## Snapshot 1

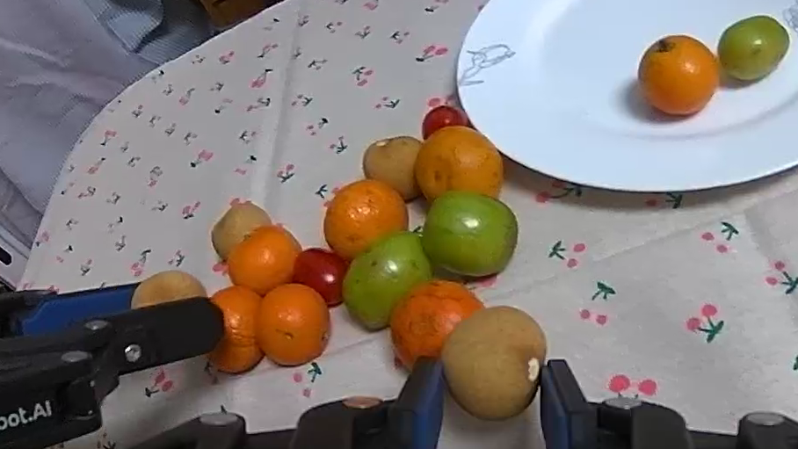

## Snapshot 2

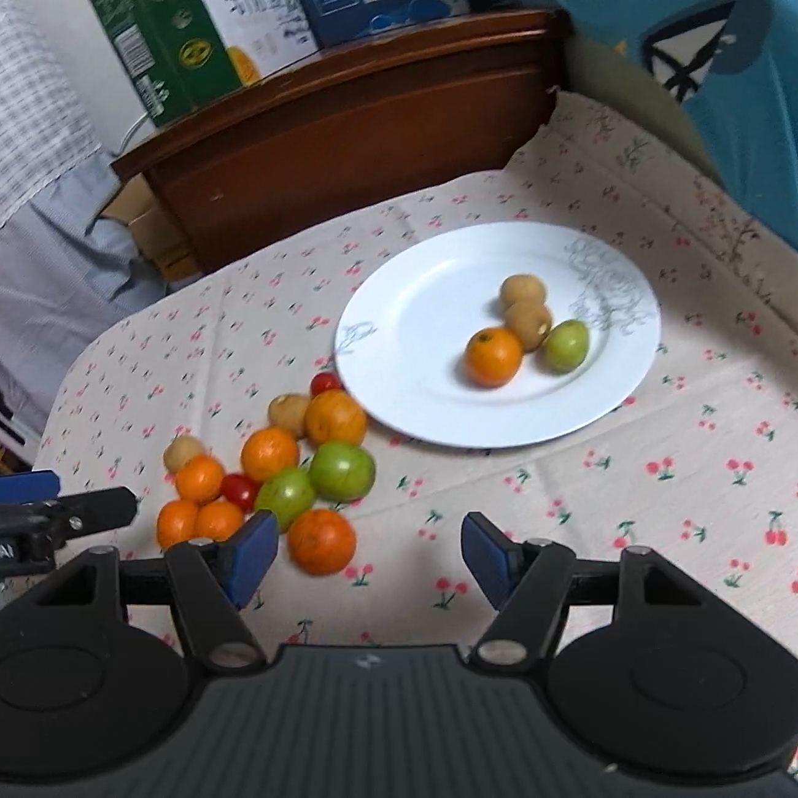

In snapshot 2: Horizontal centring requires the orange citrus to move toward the right.
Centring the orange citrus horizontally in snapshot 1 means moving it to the left.
